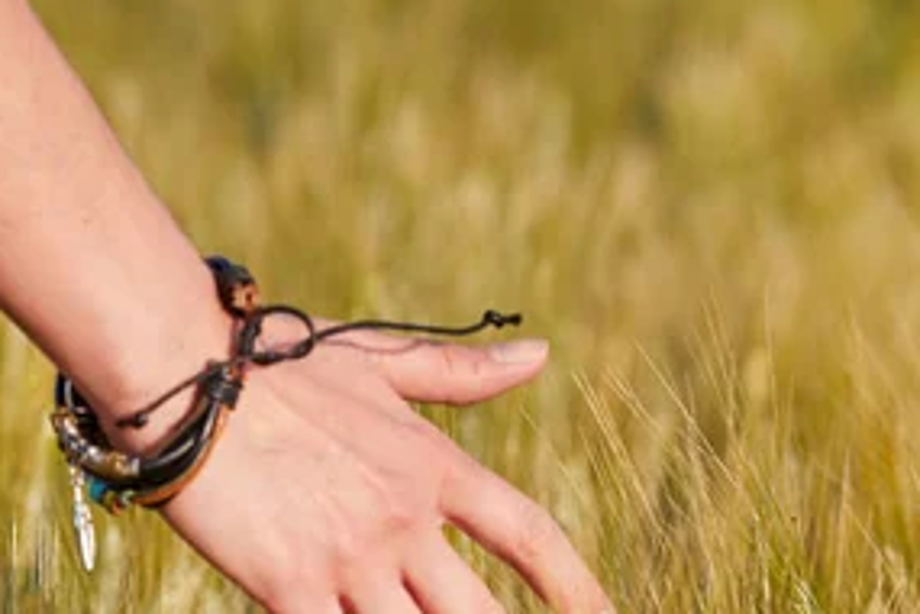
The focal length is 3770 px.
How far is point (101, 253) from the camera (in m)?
1.155
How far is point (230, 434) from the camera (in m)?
1.189
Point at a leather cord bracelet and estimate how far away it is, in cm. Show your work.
Location: (211, 408)
Endpoints: (72, 479), (518, 315)
Apparent span = √((518 − 72)² + (479 − 315)²) = 475 px
True span ≈ 15.2 cm
Distance from the camera = focal length × true span ÷ apparent span = 3770 × 15.2 ÷ 475 = 120.6 cm
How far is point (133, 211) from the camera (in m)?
1.164
